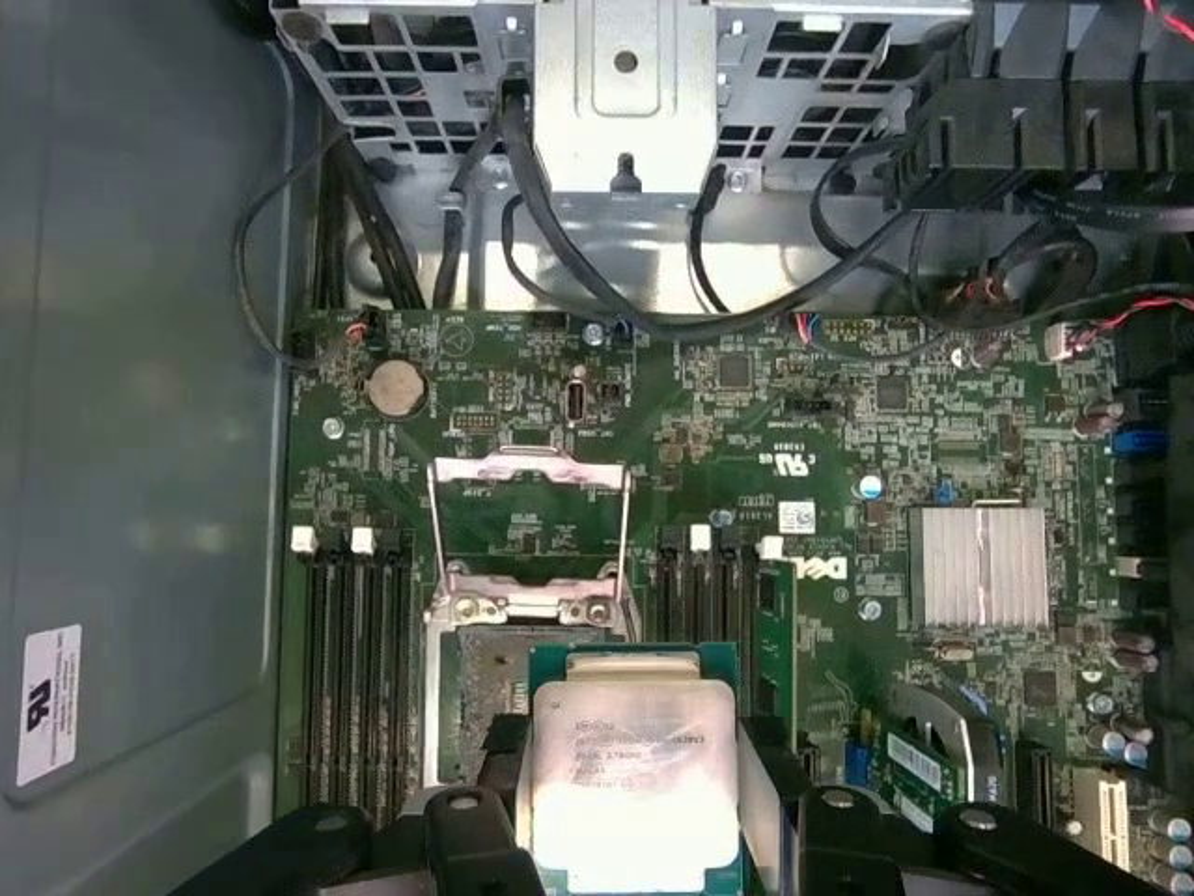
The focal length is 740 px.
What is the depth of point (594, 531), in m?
0.266
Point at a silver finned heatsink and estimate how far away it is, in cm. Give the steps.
Pixel: (980, 560)
Edge pixels: (913, 568), (1047, 568)
Size in pixels = 1047 - 913 = 134 px
Physical size: about 4.6 cm
Depth = focal length * physical size / size in pixels = 740 * 4.6 / 134 = 25.4 cm
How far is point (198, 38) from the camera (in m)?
0.207
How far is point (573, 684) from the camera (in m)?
0.157
